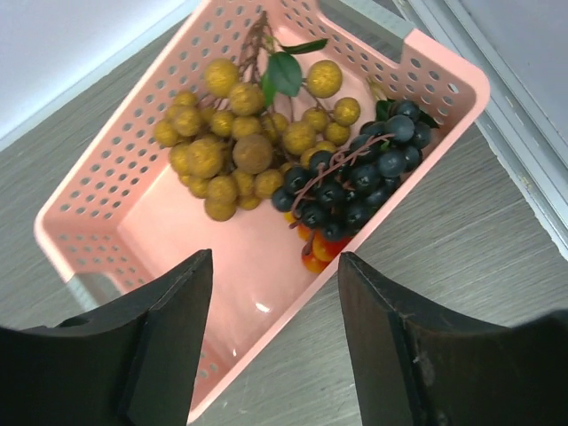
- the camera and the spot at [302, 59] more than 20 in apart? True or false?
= false
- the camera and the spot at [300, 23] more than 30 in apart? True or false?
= false
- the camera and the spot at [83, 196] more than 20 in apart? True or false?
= false
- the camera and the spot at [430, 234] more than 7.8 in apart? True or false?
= true
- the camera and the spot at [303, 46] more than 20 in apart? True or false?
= false
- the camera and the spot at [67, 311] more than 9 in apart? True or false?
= true
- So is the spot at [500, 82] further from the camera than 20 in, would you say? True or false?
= false
